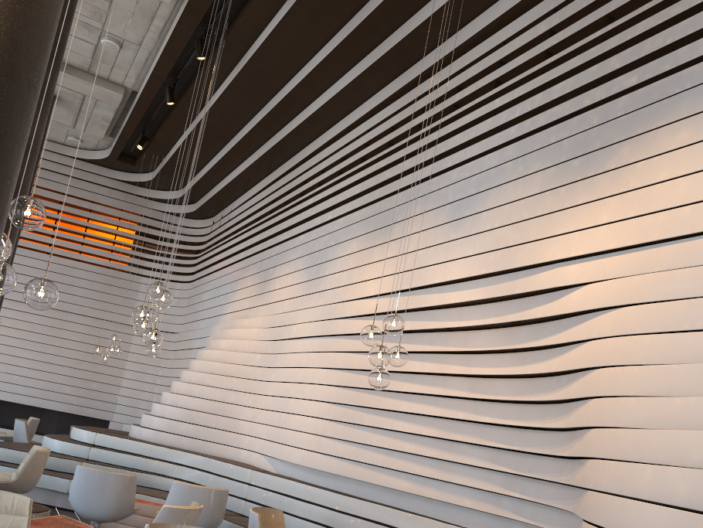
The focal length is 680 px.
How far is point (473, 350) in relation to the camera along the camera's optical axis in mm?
5478

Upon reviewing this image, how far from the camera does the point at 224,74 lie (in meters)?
9.58

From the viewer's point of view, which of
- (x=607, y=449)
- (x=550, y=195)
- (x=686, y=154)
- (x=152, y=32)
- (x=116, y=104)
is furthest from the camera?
(x=116, y=104)

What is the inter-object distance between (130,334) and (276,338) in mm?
6282

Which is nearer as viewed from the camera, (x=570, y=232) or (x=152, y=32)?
(x=570, y=232)

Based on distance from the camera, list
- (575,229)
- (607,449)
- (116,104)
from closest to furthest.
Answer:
1. (607,449)
2. (575,229)
3. (116,104)

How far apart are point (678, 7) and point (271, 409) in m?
5.81

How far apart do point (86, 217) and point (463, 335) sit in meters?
10.7

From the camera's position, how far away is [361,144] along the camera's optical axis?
827 centimetres

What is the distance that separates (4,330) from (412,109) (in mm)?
9988

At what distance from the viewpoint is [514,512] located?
5330 mm

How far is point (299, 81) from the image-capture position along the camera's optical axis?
28.3 ft

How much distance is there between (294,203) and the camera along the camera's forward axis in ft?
31.6

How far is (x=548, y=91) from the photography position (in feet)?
17.3

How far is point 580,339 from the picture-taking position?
4318mm

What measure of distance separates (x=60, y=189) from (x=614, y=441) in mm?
12859

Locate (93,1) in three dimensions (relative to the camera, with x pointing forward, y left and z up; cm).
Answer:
(884, 320, 323)

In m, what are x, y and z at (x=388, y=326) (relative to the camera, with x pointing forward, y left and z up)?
(5.08, -0.28, -0.47)

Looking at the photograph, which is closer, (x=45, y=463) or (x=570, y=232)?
(x=570, y=232)

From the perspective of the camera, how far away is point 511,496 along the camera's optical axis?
5562 mm

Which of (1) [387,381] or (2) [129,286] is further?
(2) [129,286]

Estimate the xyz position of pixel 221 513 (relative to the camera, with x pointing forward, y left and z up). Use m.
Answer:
(6.35, 1.26, -2.42)

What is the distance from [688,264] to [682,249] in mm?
108
